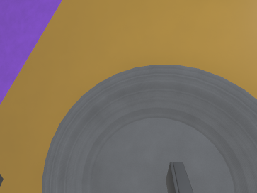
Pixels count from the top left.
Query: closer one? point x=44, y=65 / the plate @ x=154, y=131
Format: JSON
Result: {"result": "plate @ x=154, y=131"}
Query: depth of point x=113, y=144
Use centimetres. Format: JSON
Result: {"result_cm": 24.9}
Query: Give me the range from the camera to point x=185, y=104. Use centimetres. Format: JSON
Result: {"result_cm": 23.0}
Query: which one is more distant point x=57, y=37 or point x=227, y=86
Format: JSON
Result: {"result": "point x=57, y=37"}
